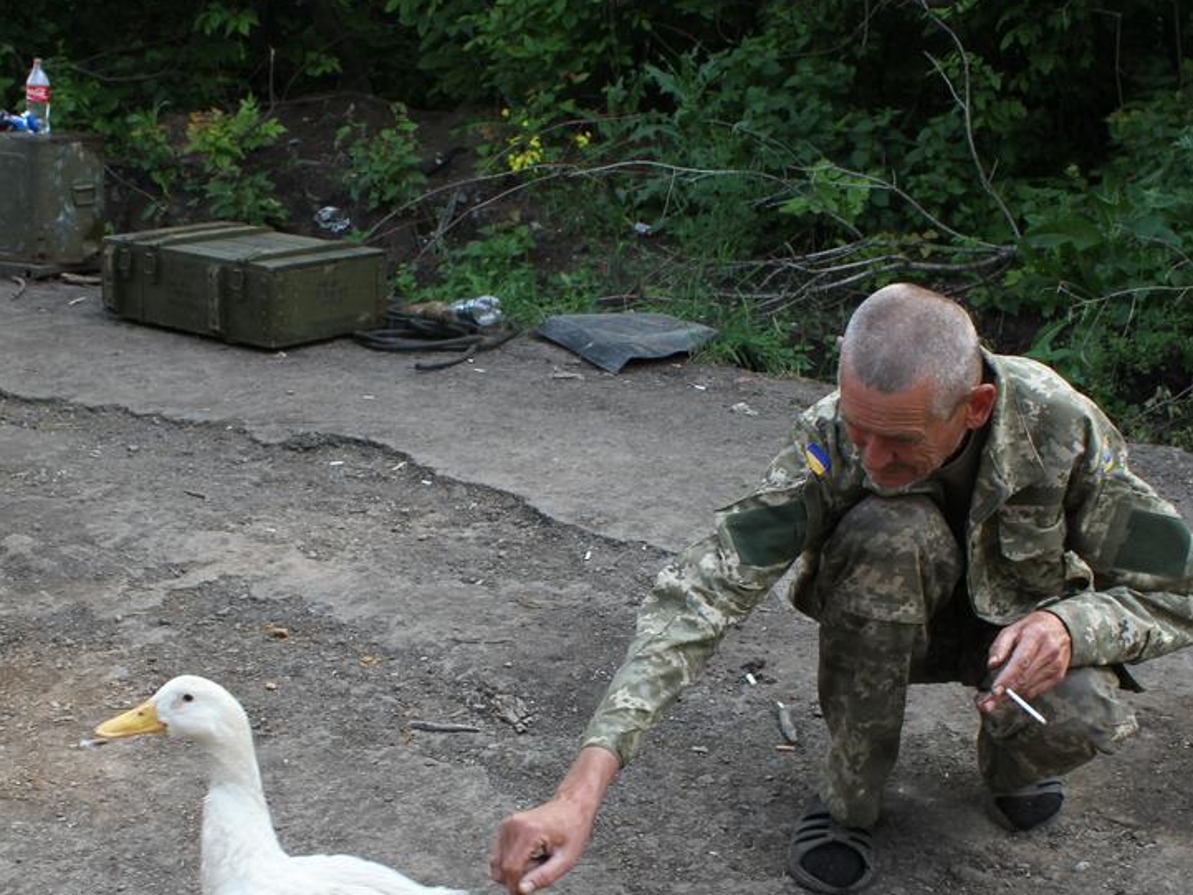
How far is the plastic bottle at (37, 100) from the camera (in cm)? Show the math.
Edges: (38, 57), (38, 131)
Real span ≈ 35.6 cm
Span in pixels = 131 - 57 = 74 px
Focal length ≈ 1780 px
Depth = focal length × real span / span in pixels = 1780 × 35.6 / 74 = 856.3 cm
